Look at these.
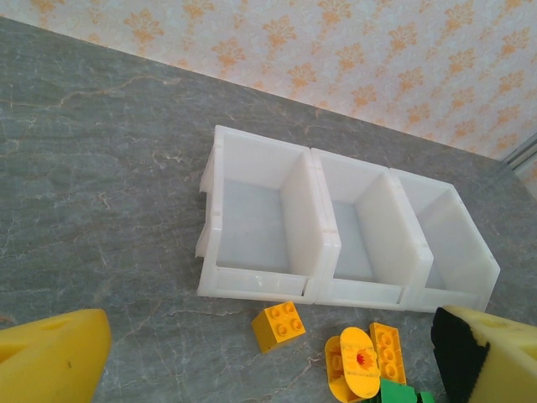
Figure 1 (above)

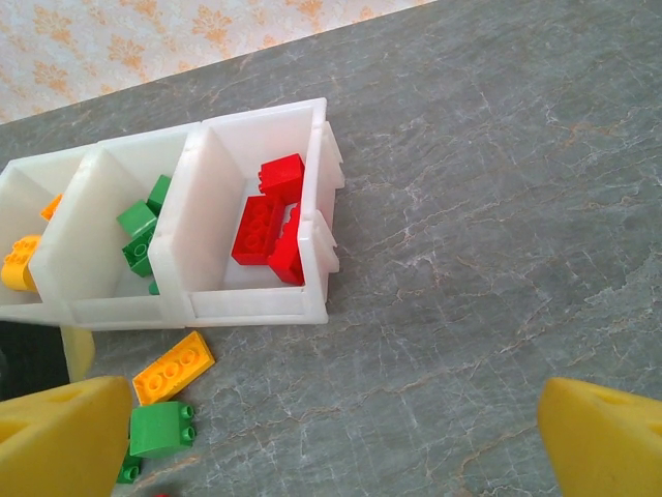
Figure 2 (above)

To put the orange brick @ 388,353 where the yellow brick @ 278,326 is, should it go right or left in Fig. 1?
Left
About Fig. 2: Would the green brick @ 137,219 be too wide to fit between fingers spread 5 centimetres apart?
No
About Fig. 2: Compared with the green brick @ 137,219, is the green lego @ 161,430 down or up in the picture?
Down
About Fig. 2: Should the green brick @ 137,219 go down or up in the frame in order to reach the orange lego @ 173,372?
Down
